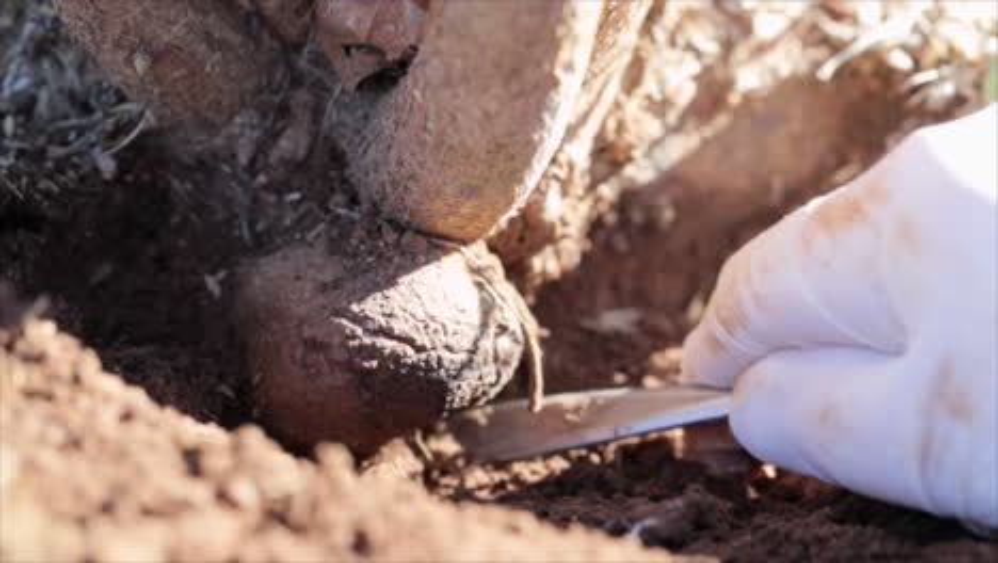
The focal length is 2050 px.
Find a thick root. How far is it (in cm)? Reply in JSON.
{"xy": [372, 335], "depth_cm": 49.2}
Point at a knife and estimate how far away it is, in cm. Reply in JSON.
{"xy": [581, 419], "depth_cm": 54.0}
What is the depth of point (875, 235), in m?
0.435
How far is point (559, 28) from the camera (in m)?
0.423
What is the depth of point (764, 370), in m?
0.482
